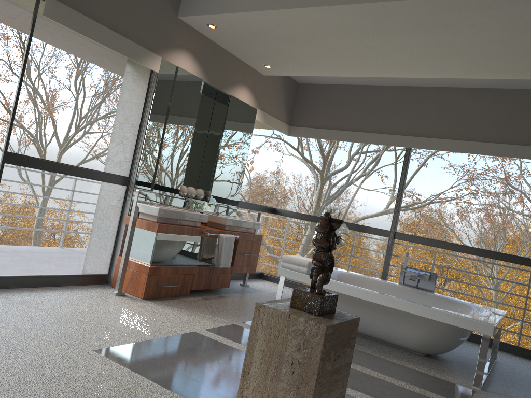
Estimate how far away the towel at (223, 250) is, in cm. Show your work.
Edge pixels: (227, 234), (221, 267)
Actual span ≈ 37.2 cm
Span in pixels = sqrt((227 - 221)^2 + (267 - 234)^2) = 34 px
Focal length ≈ 460 px
Depth = focal length * actual span / span in pixels = 460 * 37.2 / 34 = 503.3 cm
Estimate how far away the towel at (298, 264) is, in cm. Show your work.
Edge pixels: (281, 258), (312, 266)
Actual span ≈ 32.5 cm
Span in pixels = sqrt((312 - 281)^2 + (266 - 258)^2) = 32 px
Depth = focal length * actual span / span in pixels = 460 * 32.5 / 32 = 467.2 cm
